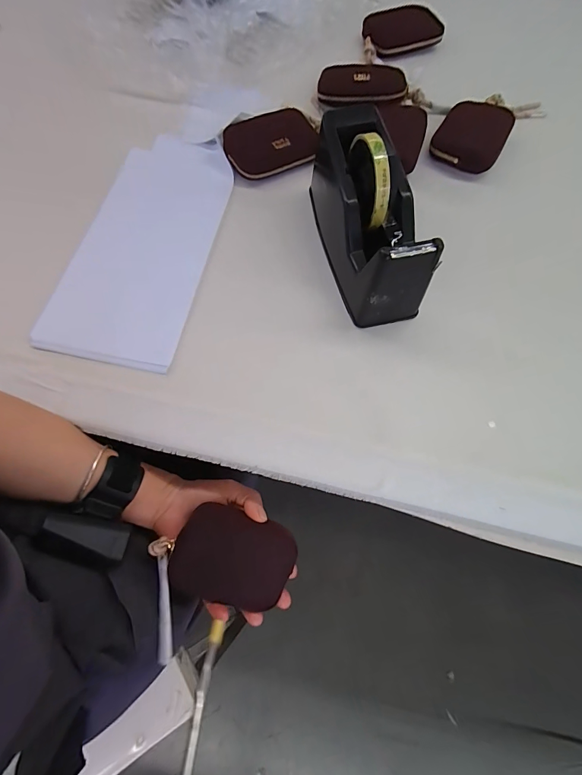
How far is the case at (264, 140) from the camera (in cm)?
44.6
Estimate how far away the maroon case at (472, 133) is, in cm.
44.2
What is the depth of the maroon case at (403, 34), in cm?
53.7
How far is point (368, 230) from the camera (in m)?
0.317
